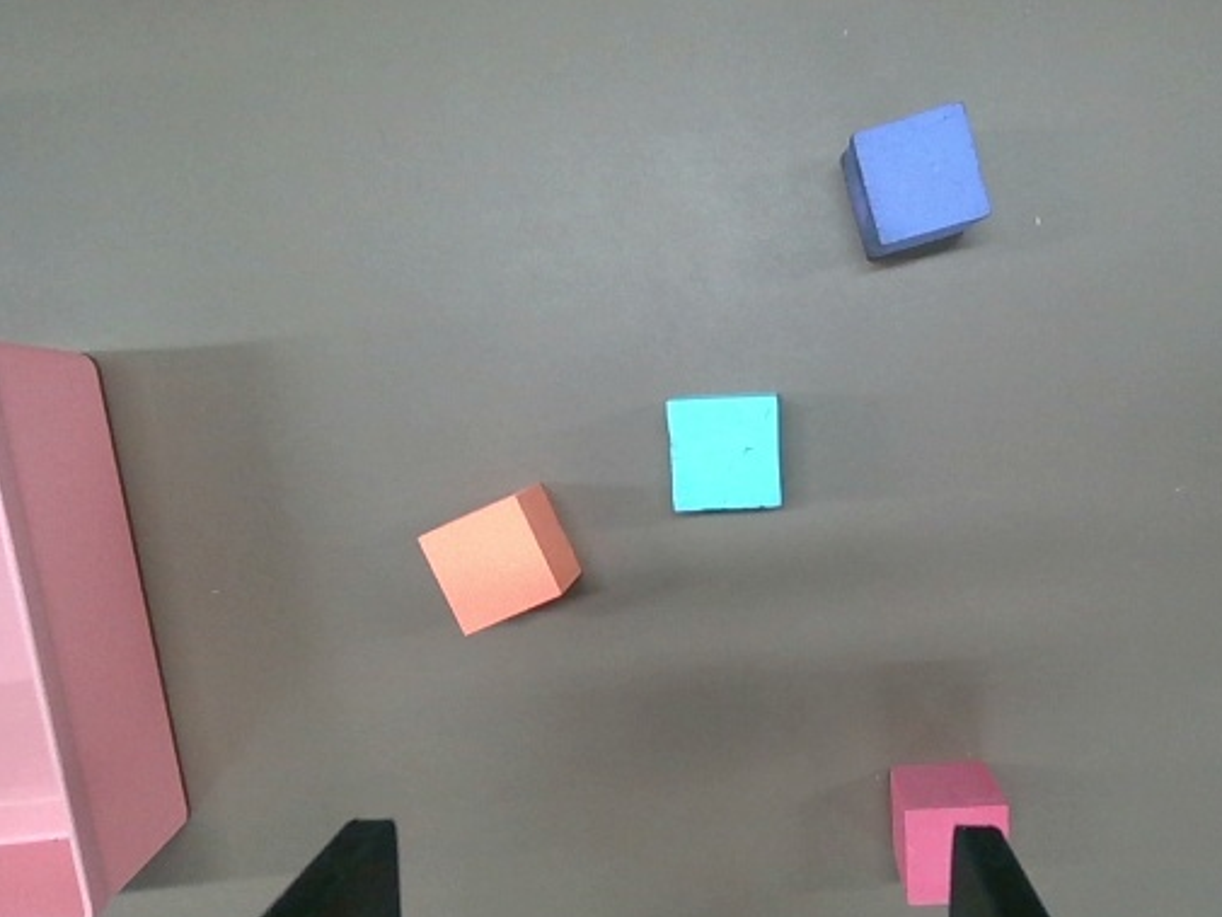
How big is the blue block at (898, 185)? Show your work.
True span ≈ 6.6 cm
Edges: (852, 199), (978, 163)
Apparent span = sqrt((978 - 852)^2 + (199 - 163)^2) = 131 px
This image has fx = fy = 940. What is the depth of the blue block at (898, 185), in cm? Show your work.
Depth = focal length * true span / apparent span = 940 * 6.6 / 131 = 47.4 cm
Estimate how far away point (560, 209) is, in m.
0.54
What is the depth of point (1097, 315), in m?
0.54
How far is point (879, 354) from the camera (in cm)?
54.7
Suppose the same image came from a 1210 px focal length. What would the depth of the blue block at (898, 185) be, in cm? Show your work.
Depth = focal length * true span / apparent span = 1210 * 6.6 / 131 = 61.0 cm
